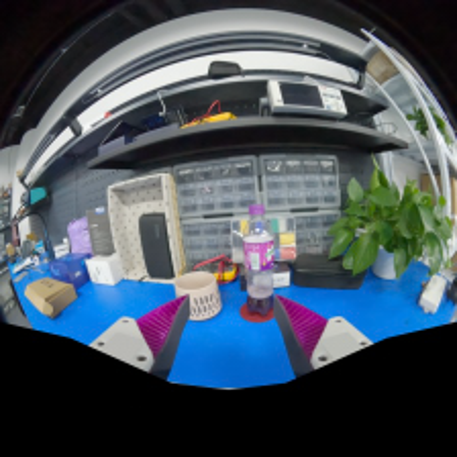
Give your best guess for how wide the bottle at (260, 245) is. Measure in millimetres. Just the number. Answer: 50
